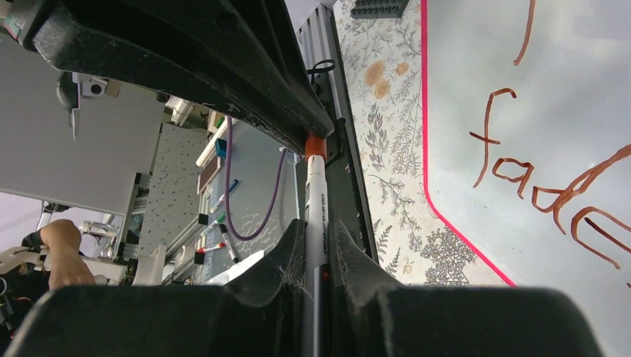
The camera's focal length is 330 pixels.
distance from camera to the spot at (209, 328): 3.1 centimeters.
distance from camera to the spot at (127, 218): 224.0 centimeters.
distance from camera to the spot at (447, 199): 29.3 centimeters.
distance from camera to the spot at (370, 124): 47.7 centimeters.
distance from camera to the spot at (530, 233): 21.2 centimeters.
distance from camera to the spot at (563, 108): 15.8 centimeters.
